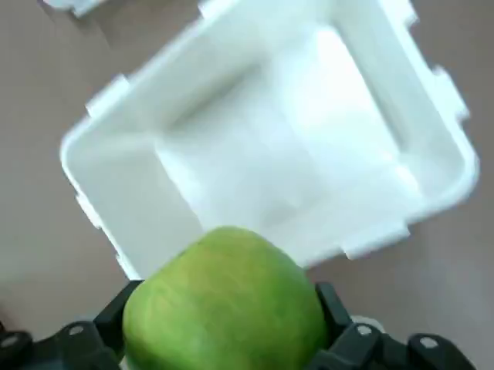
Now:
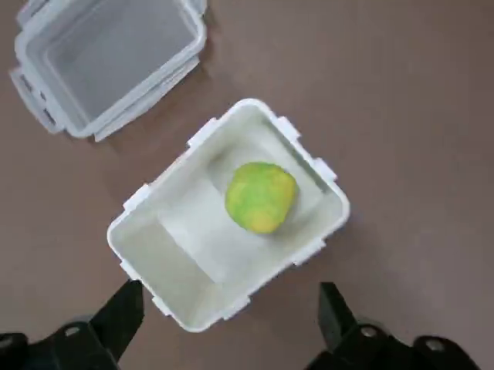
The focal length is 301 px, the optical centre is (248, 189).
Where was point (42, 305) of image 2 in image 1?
[8, 230]
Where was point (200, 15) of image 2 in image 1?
out of view
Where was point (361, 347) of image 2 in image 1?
on the gripper
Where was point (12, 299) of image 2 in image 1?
out of view
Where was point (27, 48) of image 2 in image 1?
out of view
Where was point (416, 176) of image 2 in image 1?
out of view
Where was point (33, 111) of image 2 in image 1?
out of view
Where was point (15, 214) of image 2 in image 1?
out of view
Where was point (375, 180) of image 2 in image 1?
out of view
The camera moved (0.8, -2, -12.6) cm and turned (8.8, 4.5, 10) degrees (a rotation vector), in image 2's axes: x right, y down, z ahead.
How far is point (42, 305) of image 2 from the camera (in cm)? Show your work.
Match in image 1: (8, 230)
Lens distortion: small
With the camera's turn undone = (8, 230) rotated by (-8.8, -4.5, -10) degrees = (-29, 332)
Shift in x = -29 - 42 = -71 px
Pixels from centre = -29 - 248 = -277 px
Depth = (focal length * move right - pixels from centre * move ahead) / shift = (301 * 0.8 - (-277) * (-12.6)) / (-71) = (240.8 - 3490.2) / (-71) = -3249.4 / (-71) = 45.8 cm
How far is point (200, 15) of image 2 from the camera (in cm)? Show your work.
Match in image 1: out of view, so can't triangulate
Depth: about 35.4 cm
